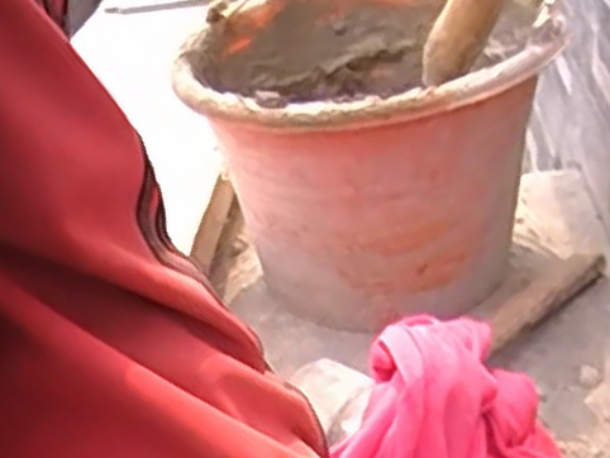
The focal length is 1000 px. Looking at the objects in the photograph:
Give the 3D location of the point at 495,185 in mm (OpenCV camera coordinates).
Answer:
(127, -29, 683)

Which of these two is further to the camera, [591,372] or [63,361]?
[591,372]

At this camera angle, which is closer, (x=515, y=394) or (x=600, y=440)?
(x=515, y=394)

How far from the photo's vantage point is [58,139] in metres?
0.268

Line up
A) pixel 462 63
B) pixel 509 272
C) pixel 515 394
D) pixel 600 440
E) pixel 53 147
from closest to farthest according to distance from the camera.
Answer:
pixel 53 147, pixel 515 394, pixel 600 440, pixel 462 63, pixel 509 272

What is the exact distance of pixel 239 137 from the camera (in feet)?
2.101

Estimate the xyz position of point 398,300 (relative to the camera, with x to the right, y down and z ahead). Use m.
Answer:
(0.064, 0.049, 0.697)

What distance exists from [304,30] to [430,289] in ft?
0.835

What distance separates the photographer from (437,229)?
0.667 meters

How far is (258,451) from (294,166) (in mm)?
369

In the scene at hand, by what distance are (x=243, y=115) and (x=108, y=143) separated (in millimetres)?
338

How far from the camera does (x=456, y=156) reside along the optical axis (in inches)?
25.21

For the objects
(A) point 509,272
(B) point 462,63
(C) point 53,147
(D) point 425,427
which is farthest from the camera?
(A) point 509,272

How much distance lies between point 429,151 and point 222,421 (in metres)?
0.382

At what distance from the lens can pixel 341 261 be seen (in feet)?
2.230

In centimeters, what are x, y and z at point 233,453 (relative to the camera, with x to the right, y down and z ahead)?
(-1.9, 6.1, 27.0)

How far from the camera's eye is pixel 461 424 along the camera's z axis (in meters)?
0.501

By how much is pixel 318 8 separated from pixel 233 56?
0.305ft

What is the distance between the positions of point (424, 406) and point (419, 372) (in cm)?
1.7

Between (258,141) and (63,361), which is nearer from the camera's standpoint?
(63,361)

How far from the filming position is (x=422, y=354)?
1.644 feet

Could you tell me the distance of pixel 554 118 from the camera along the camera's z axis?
3.276 feet

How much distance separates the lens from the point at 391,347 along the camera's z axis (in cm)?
50.6
